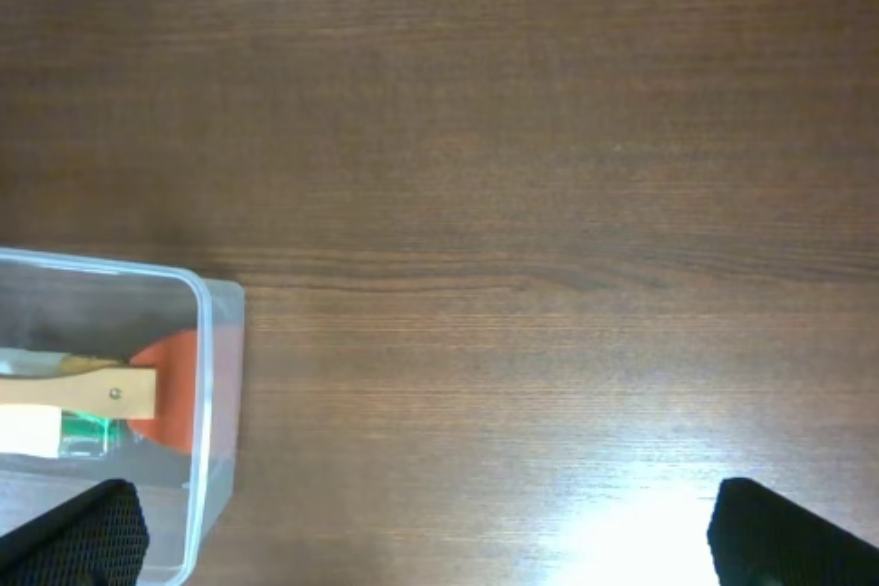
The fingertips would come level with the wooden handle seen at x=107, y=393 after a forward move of 25.0 cm.
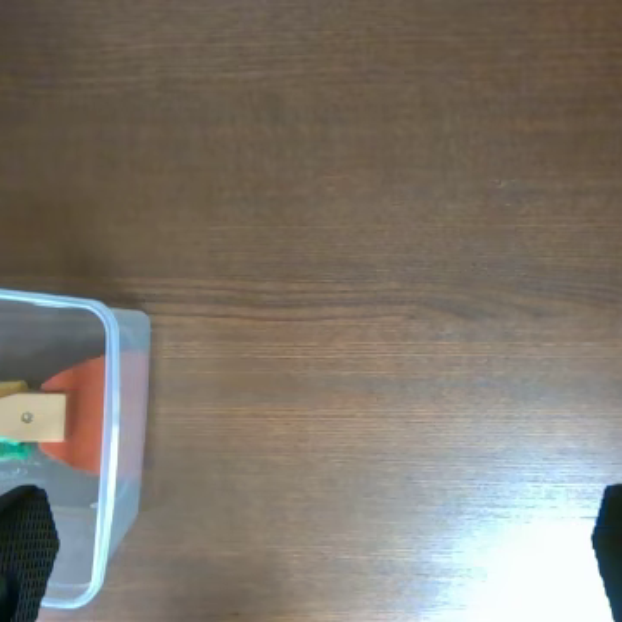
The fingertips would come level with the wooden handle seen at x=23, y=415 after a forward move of 25.0 cm.
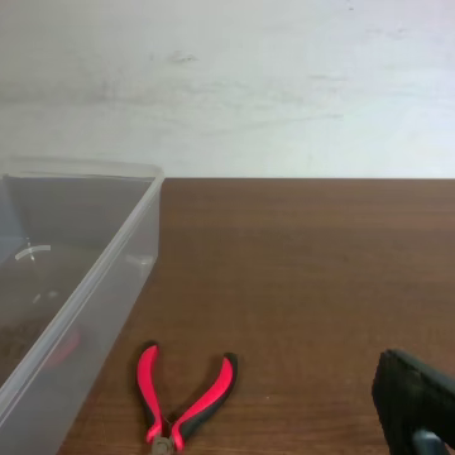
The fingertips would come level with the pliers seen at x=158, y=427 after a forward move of 10.8 cm.
